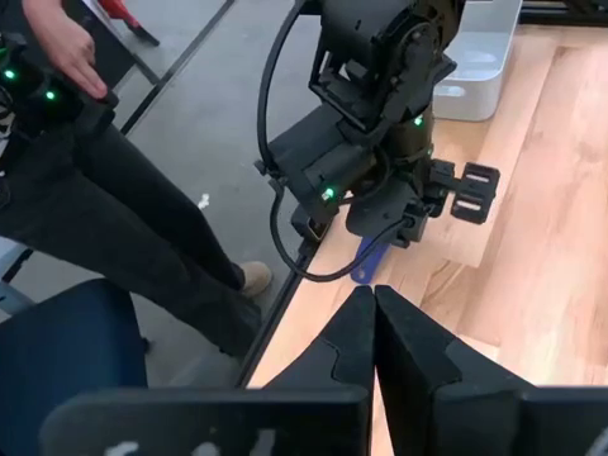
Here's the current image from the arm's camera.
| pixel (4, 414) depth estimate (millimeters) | 953 |
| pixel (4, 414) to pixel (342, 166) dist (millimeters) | 1058 |
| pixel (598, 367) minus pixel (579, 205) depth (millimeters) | -80 |
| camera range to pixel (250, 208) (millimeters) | 1735 |
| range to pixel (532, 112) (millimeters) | 525 |
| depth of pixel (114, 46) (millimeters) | 2345 |
